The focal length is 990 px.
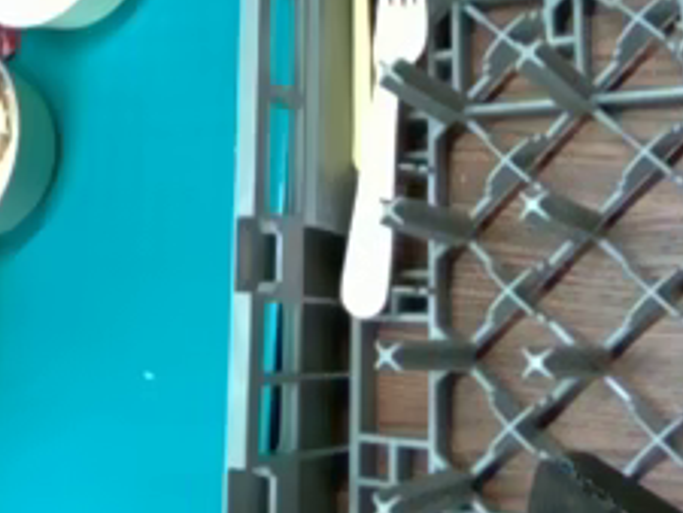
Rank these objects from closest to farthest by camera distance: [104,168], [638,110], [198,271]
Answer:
[638,110] < [198,271] < [104,168]

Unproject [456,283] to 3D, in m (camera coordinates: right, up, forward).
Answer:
(0.047, -0.011, 0.443)

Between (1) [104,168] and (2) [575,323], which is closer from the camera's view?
(2) [575,323]

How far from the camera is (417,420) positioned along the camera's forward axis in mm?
444

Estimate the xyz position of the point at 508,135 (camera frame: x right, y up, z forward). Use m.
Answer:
(0.069, 0.053, 0.437)

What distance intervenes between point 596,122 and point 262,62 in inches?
5.52

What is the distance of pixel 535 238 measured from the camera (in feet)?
1.411

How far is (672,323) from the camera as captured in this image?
1.335 feet

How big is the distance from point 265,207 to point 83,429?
0.696ft

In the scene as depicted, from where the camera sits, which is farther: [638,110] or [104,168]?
[104,168]

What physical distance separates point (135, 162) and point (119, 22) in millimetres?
84

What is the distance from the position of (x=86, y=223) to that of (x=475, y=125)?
0.753 ft

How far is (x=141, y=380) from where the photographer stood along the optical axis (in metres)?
0.517

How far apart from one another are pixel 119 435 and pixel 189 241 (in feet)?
0.358

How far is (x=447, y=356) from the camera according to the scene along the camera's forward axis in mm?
423

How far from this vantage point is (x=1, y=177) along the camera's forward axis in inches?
21.93

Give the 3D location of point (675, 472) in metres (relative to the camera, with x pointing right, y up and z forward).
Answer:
(0.121, -0.078, 0.402)

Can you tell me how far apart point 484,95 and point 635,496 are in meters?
0.366

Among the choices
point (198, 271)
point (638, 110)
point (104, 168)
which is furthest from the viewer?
point (104, 168)

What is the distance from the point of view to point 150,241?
52.4 cm

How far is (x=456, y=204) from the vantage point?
446mm

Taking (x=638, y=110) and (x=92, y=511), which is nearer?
(x=638, y=110)

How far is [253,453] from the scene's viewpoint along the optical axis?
38.3 centimetres
